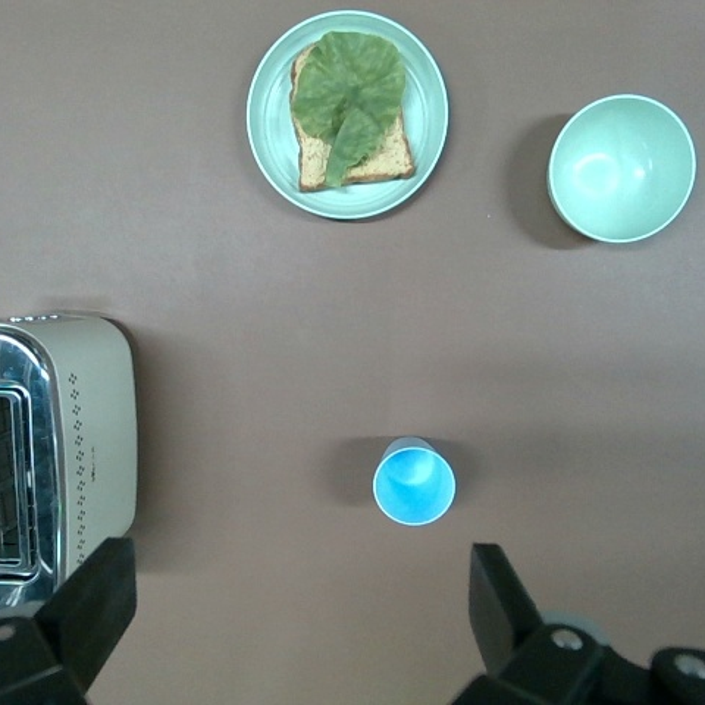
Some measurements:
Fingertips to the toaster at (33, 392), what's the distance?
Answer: 37.0 centimetres.
